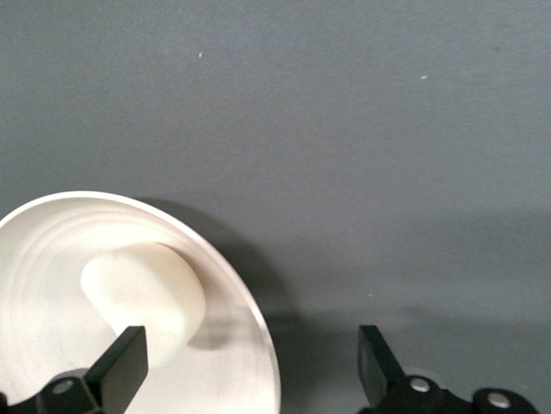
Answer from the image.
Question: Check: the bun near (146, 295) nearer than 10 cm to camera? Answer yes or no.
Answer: no

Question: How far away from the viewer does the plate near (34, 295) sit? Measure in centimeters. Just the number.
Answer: 22

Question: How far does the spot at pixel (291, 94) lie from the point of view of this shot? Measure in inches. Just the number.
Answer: 7

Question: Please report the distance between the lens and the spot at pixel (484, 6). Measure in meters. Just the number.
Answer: 0.16

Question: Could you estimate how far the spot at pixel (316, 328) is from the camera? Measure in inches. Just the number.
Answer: 8

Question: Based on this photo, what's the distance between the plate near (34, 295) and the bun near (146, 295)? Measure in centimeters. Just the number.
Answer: 10

